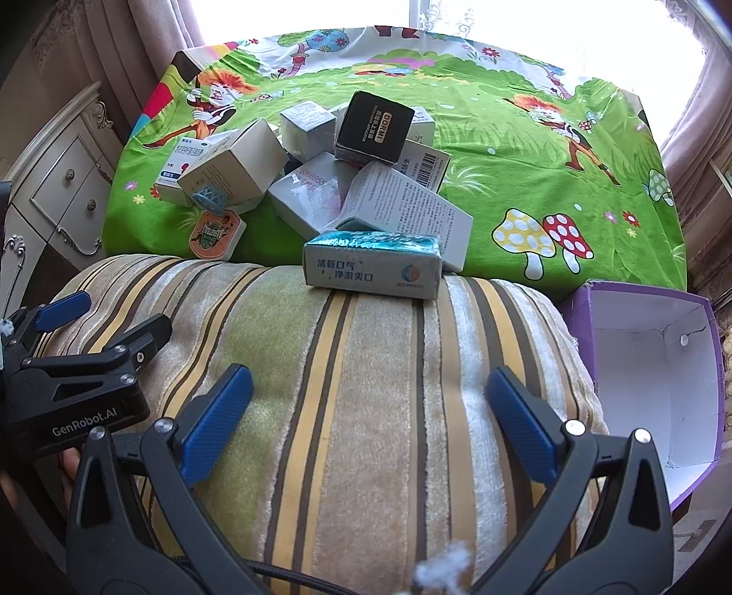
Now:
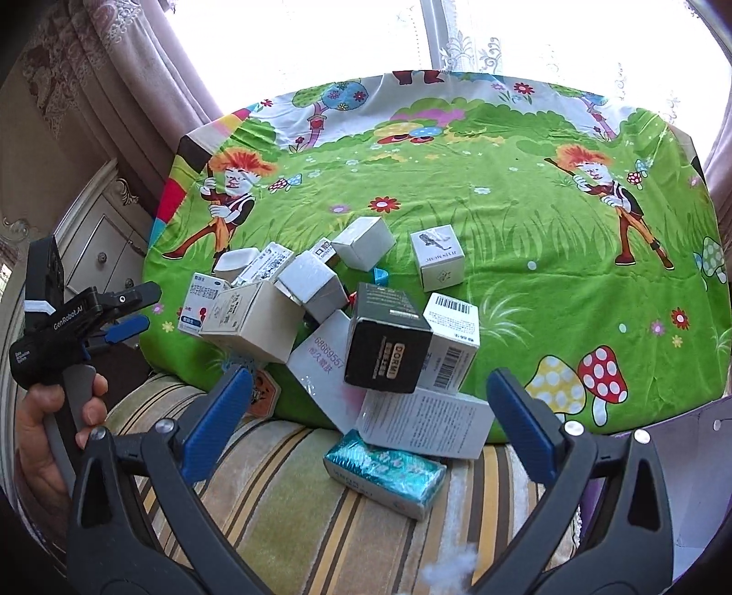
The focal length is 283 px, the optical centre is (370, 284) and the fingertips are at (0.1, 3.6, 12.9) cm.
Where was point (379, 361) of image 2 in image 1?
[370, 125]
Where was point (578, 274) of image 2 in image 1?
[533, 165]
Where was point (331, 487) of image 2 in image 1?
[311, 295]
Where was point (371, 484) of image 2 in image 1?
[365, 255]
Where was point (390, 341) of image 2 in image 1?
[380, 110]
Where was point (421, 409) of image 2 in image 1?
[405, 194]
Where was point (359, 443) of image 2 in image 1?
[345, 229]
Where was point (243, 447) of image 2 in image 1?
[203, 280]
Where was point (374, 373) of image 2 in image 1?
[364, 136]
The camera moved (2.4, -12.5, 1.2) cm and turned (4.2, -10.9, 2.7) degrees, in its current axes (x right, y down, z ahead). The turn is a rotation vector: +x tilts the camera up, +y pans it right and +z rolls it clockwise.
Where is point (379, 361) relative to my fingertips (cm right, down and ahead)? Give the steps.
Same point in image 1: (370, 125)
Lens distortion: too large to triangulate
Depth by eye ≈ 13.8 cm
Right of the camera ≈ 0.5 cm
Down from the camera ≈ 3.9 cm
From the fingertips = (right, down, depth) − fingertips = (0.5, 3.9, 13.8) − (0.1, 3.6, 12.9) = (0.4, 0.3, 0.9) cm
Between the fingers? maybe
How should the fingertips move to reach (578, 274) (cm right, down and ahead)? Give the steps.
Same point in image 1: (533, 165)
Lens distortion: too large to triangulate
Depth by eye ≈ 23.3 cm
Right of the camera ≈ 21.5 cm
Down from the camera ≈ -1.0 cm
From the fingertips = (right, down, depth) − fingertips = (21.5, -1.0, 23.3) − (0.1, 3.6, 12.9) = (21.4, -4.6, 10.4) cm
Between the fingers? no
